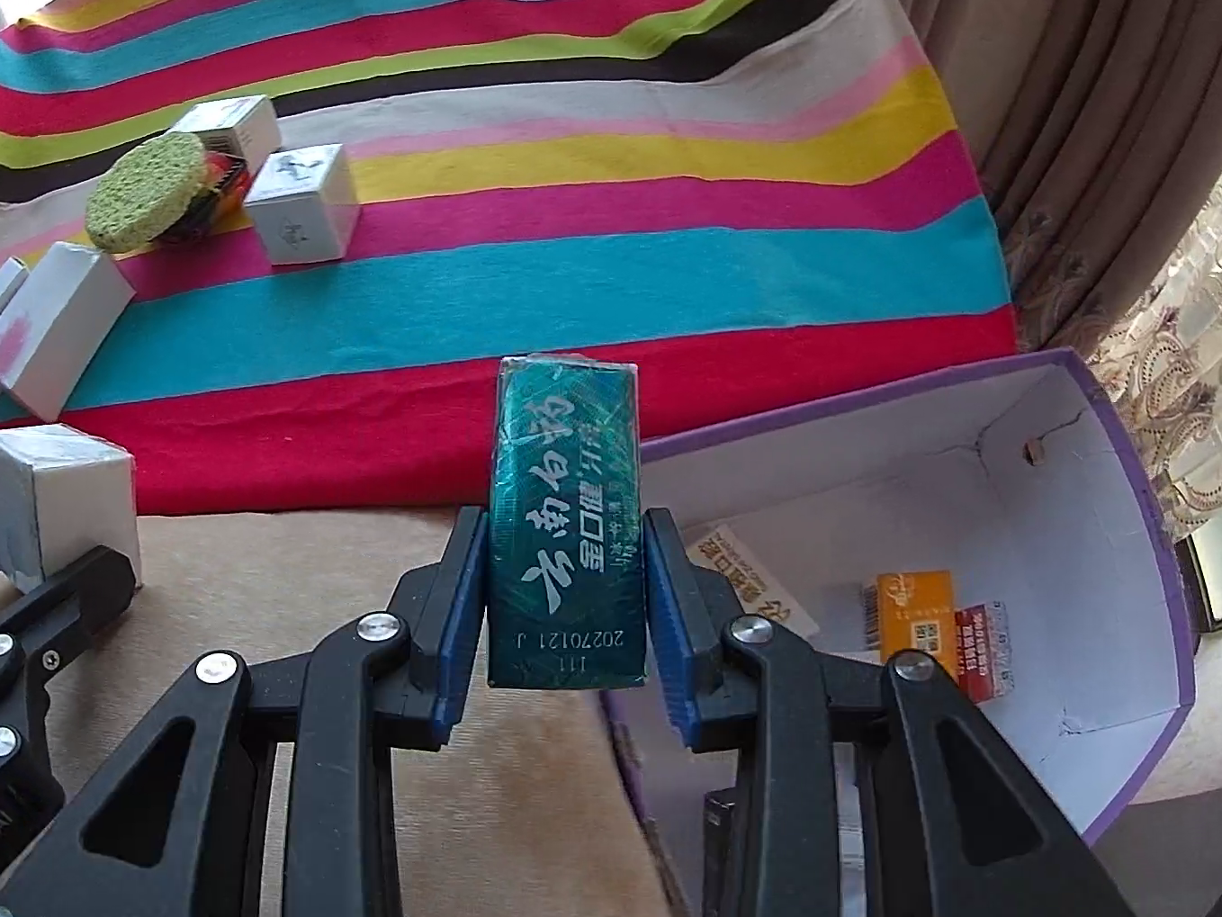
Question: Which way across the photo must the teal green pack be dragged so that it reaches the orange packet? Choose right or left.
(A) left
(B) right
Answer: B

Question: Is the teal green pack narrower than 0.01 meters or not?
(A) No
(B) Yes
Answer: A

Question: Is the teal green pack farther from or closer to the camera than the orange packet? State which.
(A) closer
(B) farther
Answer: A

